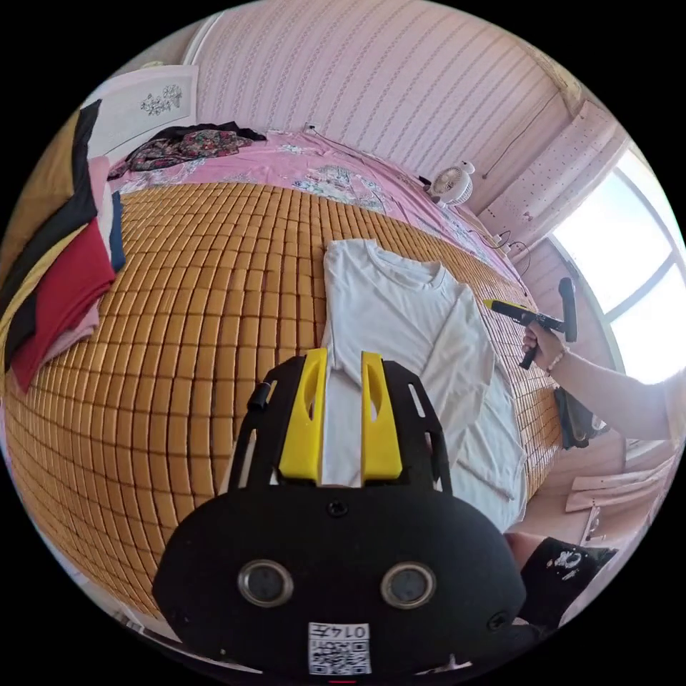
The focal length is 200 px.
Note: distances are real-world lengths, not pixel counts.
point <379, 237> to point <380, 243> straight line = 2.7 centimetres
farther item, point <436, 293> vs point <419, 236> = point <419, 236>
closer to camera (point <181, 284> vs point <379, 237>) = point <181, 284>
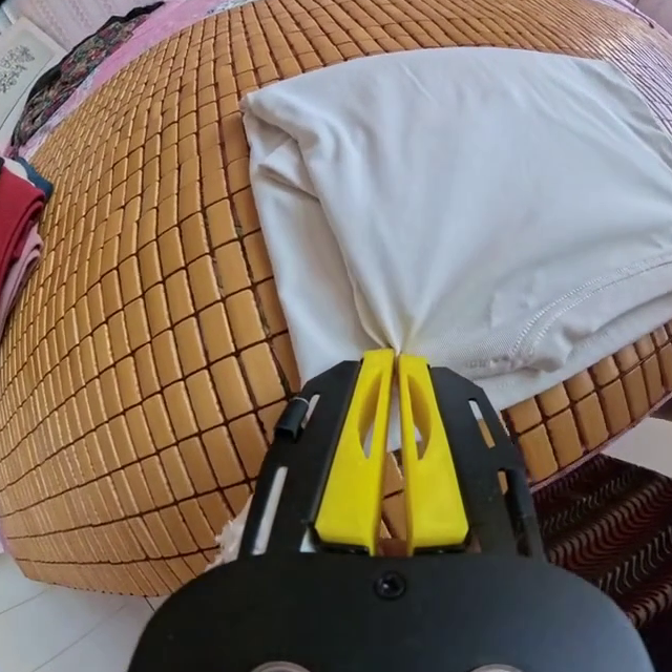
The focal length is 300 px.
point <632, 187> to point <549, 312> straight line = 18.4 centimetres
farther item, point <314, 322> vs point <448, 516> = point <314, 322>
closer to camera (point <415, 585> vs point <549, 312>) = point <415, 585>
